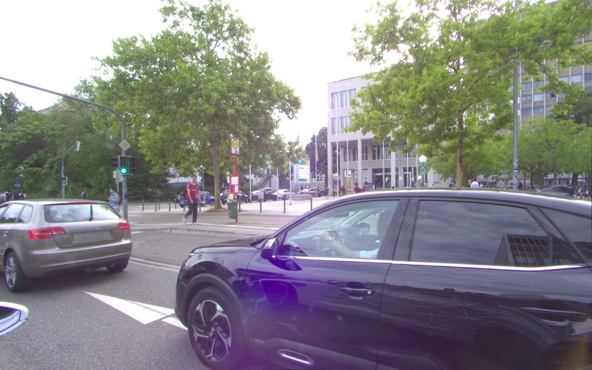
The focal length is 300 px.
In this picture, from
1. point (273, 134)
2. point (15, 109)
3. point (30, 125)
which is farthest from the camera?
point (15, 109)

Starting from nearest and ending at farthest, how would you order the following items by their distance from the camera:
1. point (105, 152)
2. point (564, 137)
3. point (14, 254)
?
point (14, 254)
point (564, 137)
point (105, 152)

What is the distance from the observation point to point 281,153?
20069 millimetres

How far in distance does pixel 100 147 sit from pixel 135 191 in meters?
7.90

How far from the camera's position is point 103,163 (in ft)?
135

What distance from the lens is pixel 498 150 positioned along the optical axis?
20.4 metres

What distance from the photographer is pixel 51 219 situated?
4705mm

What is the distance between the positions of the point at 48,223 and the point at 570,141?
26.5 meters

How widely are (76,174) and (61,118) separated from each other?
334 inches

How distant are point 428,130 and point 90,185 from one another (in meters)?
46.6

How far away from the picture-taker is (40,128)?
4019cm

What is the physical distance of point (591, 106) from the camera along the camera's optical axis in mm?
56998

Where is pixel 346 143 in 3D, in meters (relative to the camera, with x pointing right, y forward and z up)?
(8.83, 53.59, 8.02)

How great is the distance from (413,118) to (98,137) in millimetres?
41928

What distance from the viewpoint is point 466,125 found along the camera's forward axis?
13144mm

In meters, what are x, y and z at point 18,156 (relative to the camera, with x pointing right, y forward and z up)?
(-40.77, 44.47, 4.81)

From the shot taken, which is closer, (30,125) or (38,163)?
(30,125)

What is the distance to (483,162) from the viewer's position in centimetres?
1146

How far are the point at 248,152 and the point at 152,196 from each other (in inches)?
1187

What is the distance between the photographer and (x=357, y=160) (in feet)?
202

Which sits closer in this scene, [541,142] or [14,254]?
[14,254]

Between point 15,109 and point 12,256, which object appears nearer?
point 12,256

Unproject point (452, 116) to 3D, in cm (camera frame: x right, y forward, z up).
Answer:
(466, 903, 213)
